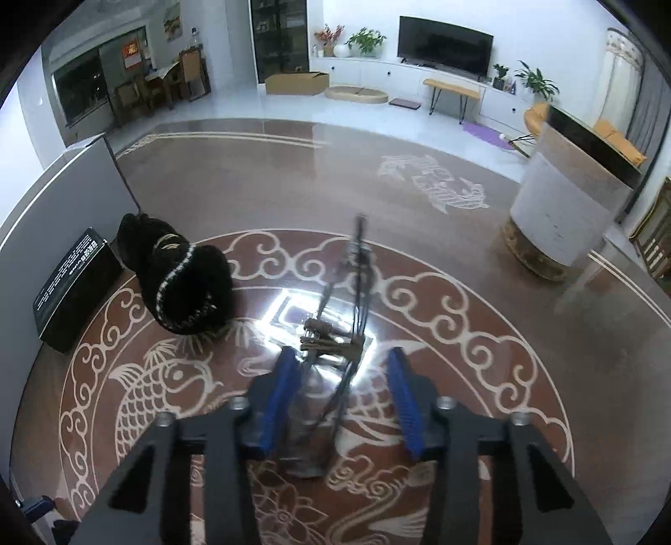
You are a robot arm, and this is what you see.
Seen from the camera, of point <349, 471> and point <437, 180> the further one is point <437, 180>.
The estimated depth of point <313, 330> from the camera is 131 mm.
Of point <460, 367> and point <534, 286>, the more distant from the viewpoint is point <534, 286>.
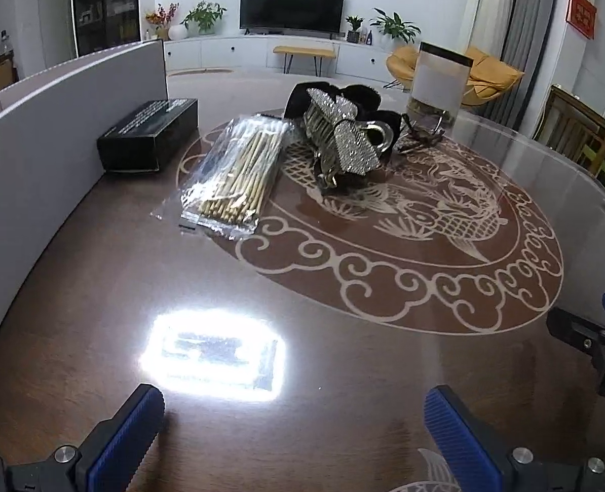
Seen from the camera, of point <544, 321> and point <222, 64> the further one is point <222, 64>.
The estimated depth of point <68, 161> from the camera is 194 mm.
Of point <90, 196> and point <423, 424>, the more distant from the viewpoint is point <90, 196>.
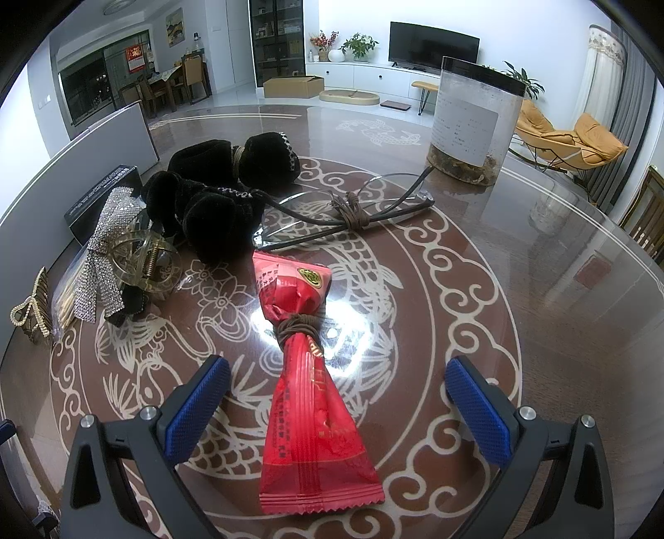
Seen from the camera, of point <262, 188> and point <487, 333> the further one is point <262, 188>.
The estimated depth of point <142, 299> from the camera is 129 mm.
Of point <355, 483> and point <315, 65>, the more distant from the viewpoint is point <315, 65>.
